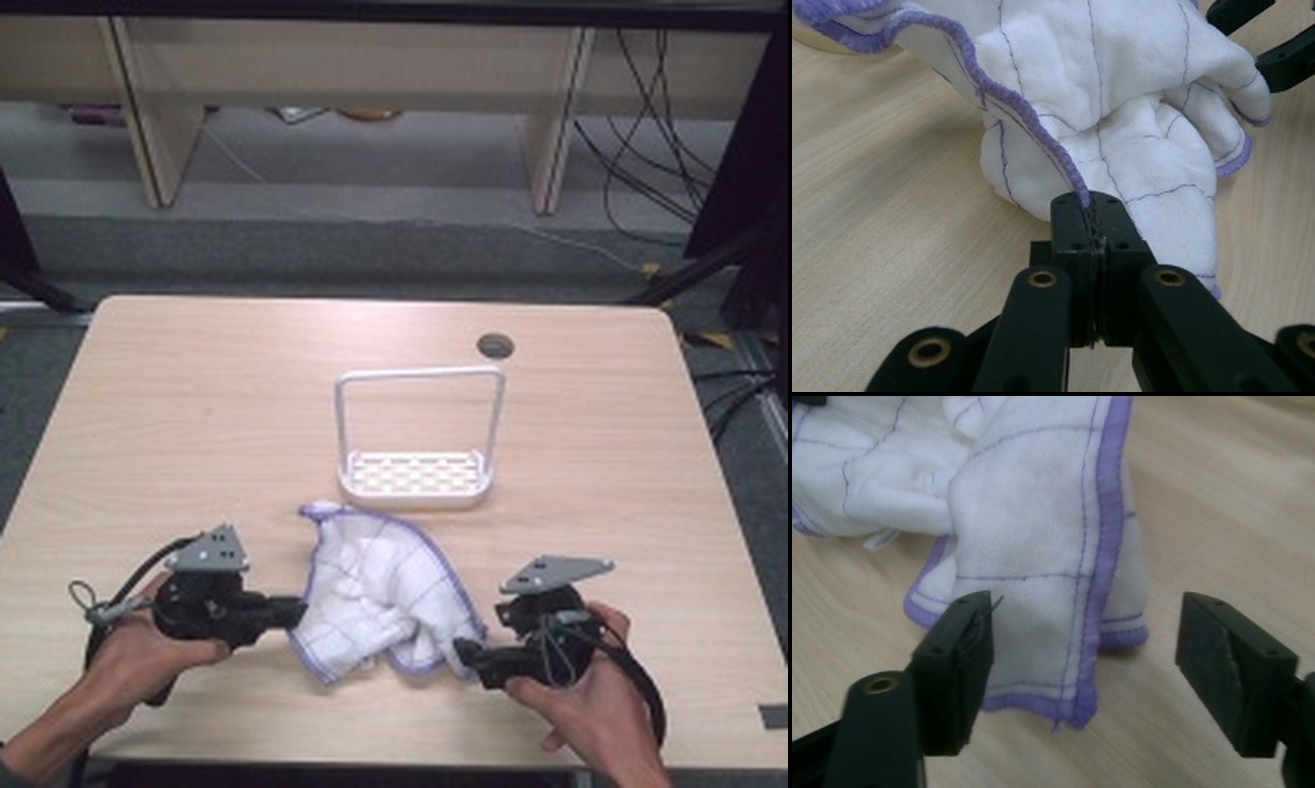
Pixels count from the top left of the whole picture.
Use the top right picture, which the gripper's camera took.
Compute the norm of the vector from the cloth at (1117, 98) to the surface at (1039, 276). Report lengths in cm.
11
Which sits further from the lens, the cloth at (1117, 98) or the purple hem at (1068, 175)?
cloth
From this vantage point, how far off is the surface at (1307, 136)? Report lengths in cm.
24
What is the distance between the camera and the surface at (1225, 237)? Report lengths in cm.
17
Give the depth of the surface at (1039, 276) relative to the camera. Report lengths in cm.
7
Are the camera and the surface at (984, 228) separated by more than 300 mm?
no
